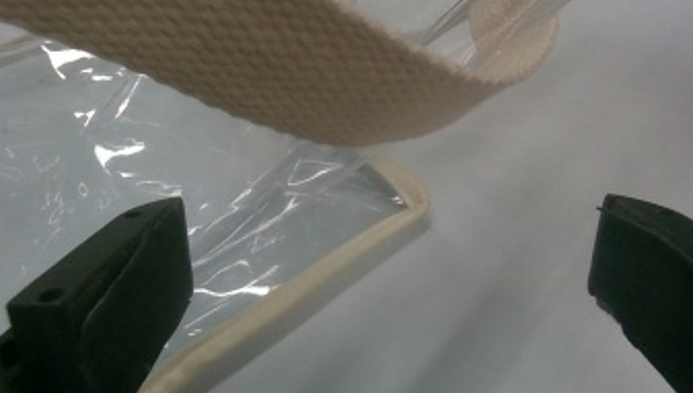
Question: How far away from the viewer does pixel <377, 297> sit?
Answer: 168mm

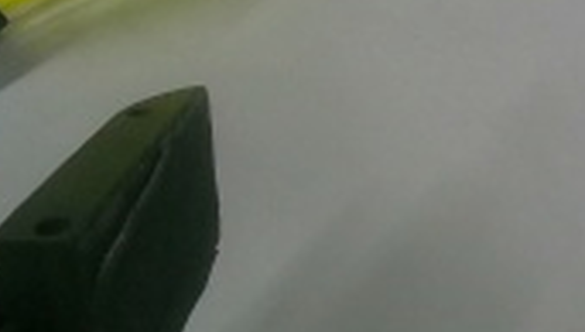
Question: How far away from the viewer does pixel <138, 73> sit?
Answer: 160mm

